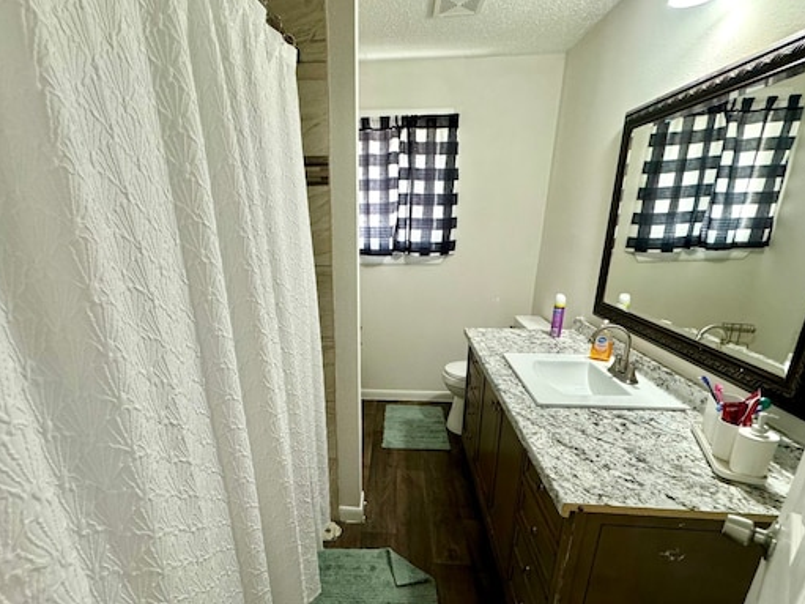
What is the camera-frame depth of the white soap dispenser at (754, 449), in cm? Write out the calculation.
Edge pixels: (765, 411), (745, 477)
True size across the line of sight ≈ 15.9 cm
Apparent size = √((765 - 745)² + (477 - 411)²) = 69 px
Focal length ≈ 390 px
Depth = focal length · true size / apparent size = 390 · 15.9 / 69 = 89.9 cm
